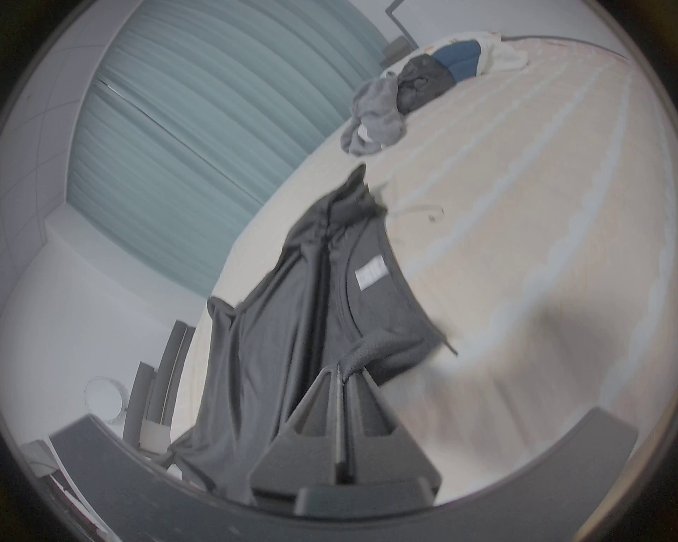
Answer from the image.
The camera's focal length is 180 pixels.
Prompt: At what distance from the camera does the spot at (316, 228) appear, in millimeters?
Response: About 251 millimeters

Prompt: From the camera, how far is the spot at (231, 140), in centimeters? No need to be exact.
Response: About 112 centimeters

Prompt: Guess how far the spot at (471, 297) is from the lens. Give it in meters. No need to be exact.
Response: About 0.10 meters

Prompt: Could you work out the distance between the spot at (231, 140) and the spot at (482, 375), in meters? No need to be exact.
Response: About 1.77 meters

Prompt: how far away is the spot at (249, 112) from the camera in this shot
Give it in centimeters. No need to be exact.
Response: About 101 centimeters

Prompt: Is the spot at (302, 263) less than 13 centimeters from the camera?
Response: Nope

